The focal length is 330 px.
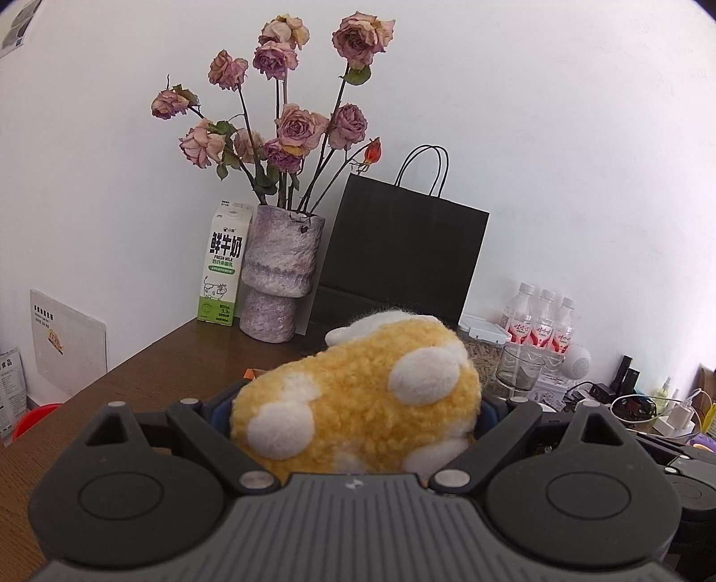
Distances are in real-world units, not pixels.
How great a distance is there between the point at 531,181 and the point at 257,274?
590mm

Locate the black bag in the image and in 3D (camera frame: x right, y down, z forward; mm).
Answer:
(398, 260), at (73, -66, 559)

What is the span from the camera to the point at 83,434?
0.206 ft

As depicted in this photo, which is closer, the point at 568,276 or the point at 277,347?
the point at 277,347

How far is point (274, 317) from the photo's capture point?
1.949 ft

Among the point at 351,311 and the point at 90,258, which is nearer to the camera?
the point at 351,311

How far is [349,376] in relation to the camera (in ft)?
0.337

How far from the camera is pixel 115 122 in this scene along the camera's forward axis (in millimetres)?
617

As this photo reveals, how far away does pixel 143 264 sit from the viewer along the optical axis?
69.0cm

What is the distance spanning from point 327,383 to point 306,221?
474 millimetres

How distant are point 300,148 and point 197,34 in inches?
22.13

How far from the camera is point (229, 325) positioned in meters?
0.616

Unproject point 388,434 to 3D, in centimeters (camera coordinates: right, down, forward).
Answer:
(1.0, 4.1, 9.7)

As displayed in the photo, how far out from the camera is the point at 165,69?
1.931 ft

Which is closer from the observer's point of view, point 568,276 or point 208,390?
point 208,390

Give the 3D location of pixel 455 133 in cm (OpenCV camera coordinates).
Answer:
(20.6, -34.2, 60.8)

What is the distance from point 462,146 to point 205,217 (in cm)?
56.6

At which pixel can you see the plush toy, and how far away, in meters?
[358,414], 0.097 meters

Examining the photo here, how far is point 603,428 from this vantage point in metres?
0.073
